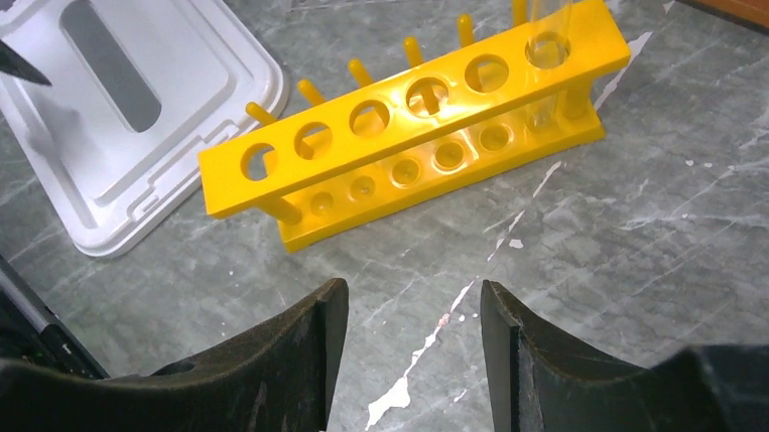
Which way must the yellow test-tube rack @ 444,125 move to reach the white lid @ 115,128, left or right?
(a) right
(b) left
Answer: (b)
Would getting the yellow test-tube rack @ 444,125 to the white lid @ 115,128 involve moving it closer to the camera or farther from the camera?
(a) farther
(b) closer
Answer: (a)
